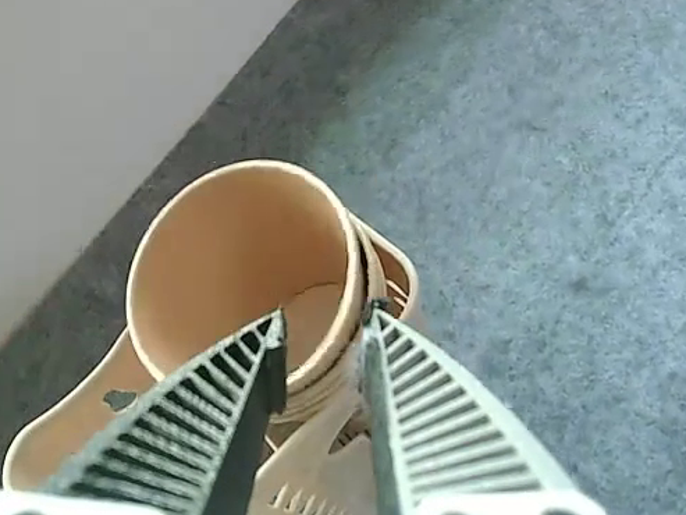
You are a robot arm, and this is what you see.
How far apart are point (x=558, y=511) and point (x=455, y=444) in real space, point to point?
Approximately 1.7 cm.
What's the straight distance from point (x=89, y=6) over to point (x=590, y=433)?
My estimate is 37.9 cm.
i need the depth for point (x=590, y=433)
Estimated at 31.9 cm.
